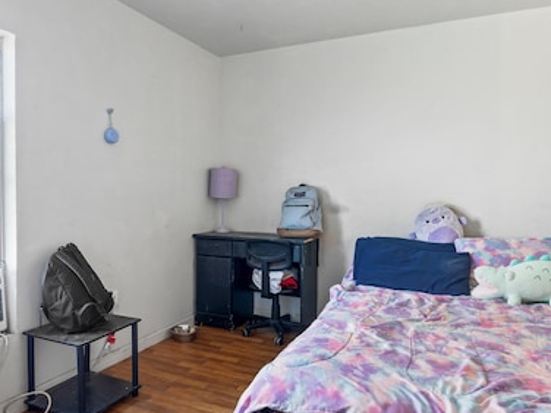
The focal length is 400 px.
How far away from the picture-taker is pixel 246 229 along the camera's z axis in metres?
3.98

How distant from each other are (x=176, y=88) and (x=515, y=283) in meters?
2.90

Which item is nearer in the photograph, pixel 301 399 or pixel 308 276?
pixel 301 399

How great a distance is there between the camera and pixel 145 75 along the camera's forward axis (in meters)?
3.08

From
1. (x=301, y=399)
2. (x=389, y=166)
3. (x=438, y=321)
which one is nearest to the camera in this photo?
(x=301, y=399)

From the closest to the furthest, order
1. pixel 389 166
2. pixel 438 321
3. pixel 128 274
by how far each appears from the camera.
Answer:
1. pixel 438 321
2. pixel 128 274
3. pixel 389 166

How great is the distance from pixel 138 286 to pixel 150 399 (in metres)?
0.92

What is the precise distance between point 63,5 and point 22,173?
3.55ft

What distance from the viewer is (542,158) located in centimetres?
306

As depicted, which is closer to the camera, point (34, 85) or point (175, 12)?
point (34, 85)

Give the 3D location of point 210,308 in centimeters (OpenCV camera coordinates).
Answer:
(-61, 94, 364)

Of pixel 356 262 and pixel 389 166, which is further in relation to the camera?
pixel 389 166

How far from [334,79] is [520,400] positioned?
2930 millimetres

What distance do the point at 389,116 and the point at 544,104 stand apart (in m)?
1.09

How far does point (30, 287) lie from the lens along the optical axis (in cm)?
223

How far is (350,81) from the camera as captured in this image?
3571 millimetres

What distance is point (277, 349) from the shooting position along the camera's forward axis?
10.5 ft

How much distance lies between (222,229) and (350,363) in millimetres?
2658

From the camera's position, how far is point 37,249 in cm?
227

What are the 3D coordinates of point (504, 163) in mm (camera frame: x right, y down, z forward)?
(1742, -326, 3147)

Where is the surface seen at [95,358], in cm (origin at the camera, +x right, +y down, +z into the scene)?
(-123, 103, 264)

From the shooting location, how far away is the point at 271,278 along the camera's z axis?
134 inches

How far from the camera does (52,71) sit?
234 cm
